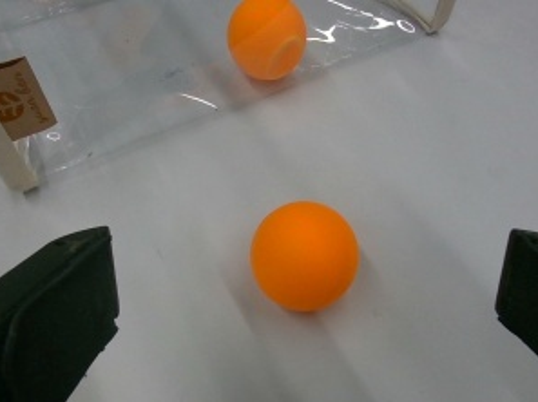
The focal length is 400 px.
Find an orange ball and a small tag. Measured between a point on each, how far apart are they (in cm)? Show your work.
Orange ball: at (303, 252), depth ≈ 13.1 cm
Small tag: at (6, 80), depth ≈ 13.4 cm
Difference across the image ≈ 11.7 cm
Depth difference = 13.4 − 13.1 = 0.3 cm
Distance = √(difference across the image² + depth difference²) = √(11.7² + 0.3²) = 11.7 cm
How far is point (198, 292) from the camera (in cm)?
15.8
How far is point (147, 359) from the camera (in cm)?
14.5
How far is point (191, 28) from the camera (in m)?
0.236
